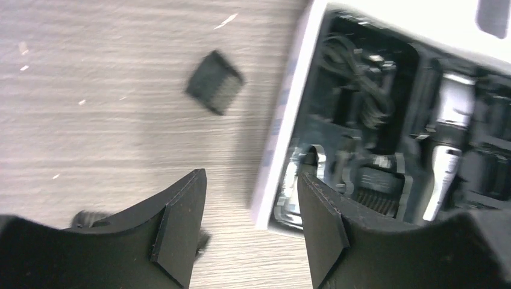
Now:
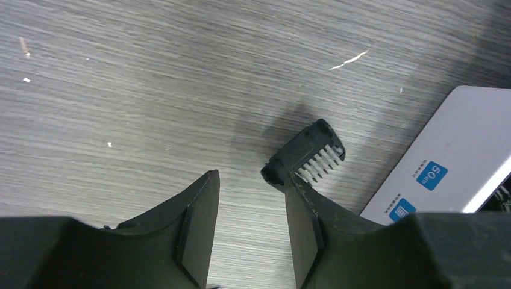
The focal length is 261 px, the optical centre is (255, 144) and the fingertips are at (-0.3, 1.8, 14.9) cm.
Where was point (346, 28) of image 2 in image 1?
[218, 4]
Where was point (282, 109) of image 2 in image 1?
[194, 57]
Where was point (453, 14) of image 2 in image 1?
out of view
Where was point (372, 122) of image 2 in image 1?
[255, 56]
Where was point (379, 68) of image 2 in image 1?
[246, 22]
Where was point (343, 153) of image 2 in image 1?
[242, 80]
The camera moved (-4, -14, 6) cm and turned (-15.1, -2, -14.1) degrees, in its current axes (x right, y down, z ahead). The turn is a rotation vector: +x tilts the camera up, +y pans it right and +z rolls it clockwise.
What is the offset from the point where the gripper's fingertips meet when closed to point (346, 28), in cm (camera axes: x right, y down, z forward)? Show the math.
Same point in image 1: (218, 4)
Lens distortion: small
Without the rotation = (218, 4) rotated by (15.1, 2, 14.1) degrees = (273, -106)
Parallax in y = -106 - 28 = -134 px
Pixels from centre = -106 - 144 = -250 px
Depth = (focal length * move down - pixels from centre * move ahead) / parallax = (261 * (-14) - (-250) * 6) / (-134) = (-3654 - (-1500)) / (-134) = -2154 / (-134) = 16.1 cm
Right of the camera = (x - centre x) * depth / focal length = (346 - 255) * 16.1 / 261 = 5.6 cm
Down from the camera = (y - centre y) * depth / focal length = (28 - 144) * 16.1 / 261 = -7.2 cm
From the fingertips = (right, down, depth) - fingertips = (5.6, -7.2, 16.1) - (-0.3, 1.8, 14.9) = (5.9, -9.0, 1.2) cm
Would the fingertips close on that exact spot? no
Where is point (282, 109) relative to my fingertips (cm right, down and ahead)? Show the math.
Same point in image 1: (194, 57)
Lens distortion: small
Without the rotation = (194, 57) rotated by (15.1, 2, 14.1) degrees = (231, -41)
Parallax in y = -41 - 109 = -150 px
Pixels from centre = -41 - 144 = -185 px
Depth = (focal length * move down - pixels from centre * move ahead) / parallax = (261 * (-14) - (-185) * 6) / (-150) = (-3654 - (-1110)) / (-150) = -2544 / (-150) = 17.0 cm
Right of the camera = (x - centre x) * depth / focal length = (282 - 255) * 17.0 / 261 = 1.8 cm
Down from the camera = (y - centre y) * depth / focal length = (109 - 144) * 17.0 / 261 = -2.3 cm
From the fingertips = (right, down, depth) - fingertips = (1.8, -2.3, 17.0) - (-0.3, 1.8, 14.9) = (2.1, -4.1, 2.1) cm
Would the fingertips close on that exact spot? no
